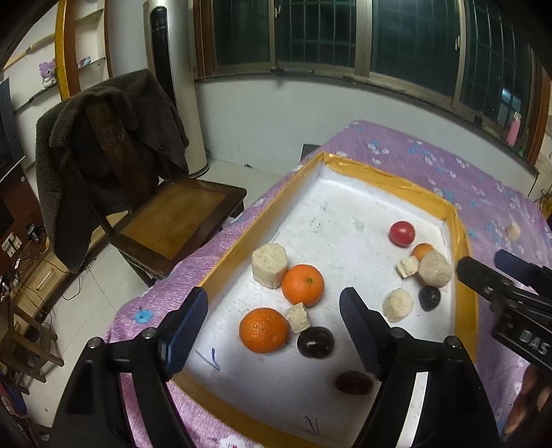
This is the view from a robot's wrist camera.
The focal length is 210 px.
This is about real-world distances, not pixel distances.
distance between the point at <219, 362> and the point at <369, 157> = 43 cm
distance camera to the point at <95, 234> = 110 cm
farther one between the point at <214, 244> and the point at <369, 157> = the point at <369, 157>
